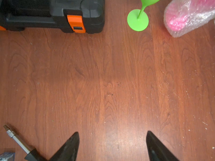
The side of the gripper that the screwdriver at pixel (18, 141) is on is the left.
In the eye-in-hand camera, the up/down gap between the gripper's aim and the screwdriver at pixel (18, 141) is 5.6 in down.
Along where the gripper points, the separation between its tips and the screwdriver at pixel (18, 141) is 3.1 in.
